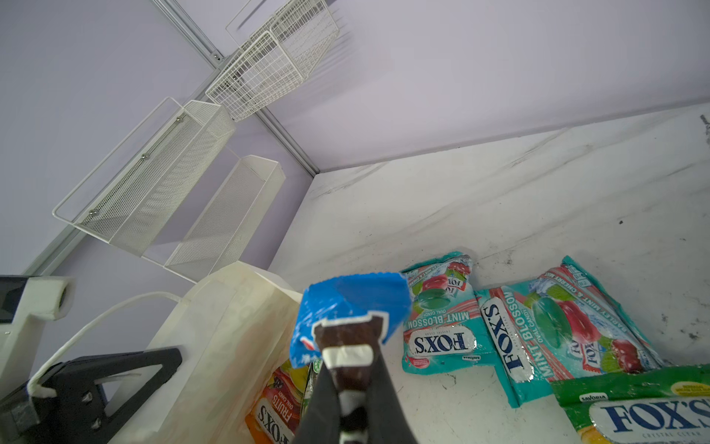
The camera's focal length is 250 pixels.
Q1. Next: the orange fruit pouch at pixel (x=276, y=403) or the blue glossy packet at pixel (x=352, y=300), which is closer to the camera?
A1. The blue glossy packet

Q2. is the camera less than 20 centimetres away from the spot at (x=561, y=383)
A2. No

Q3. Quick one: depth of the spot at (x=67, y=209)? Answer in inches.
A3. 18.4 inches

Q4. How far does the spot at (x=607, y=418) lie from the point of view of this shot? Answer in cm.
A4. 23.9 centimetres

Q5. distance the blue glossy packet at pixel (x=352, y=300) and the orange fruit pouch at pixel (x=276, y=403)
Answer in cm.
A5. 40.3 centimetres

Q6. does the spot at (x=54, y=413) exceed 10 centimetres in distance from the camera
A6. Yes

